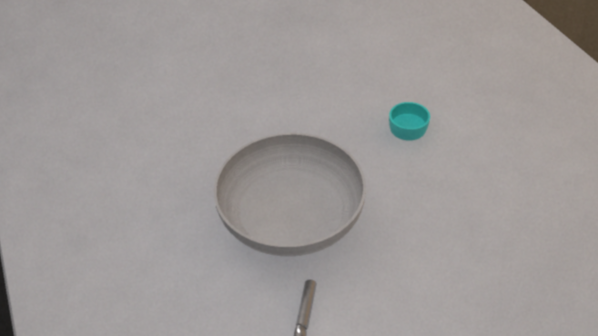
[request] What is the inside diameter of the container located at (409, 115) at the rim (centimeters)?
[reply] 3.0
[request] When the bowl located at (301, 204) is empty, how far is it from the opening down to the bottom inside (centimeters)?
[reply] 2.6
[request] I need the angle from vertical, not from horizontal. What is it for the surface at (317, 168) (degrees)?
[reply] 52
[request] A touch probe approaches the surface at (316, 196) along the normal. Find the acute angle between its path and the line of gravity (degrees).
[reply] 0
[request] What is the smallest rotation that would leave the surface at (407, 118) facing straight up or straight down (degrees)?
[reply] 1
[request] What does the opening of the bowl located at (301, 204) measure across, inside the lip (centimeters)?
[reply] 10.7
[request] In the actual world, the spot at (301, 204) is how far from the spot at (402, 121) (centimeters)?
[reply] 12.7
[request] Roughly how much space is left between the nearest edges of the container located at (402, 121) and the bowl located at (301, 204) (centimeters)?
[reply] 6.5
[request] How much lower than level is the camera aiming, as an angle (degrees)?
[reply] 47
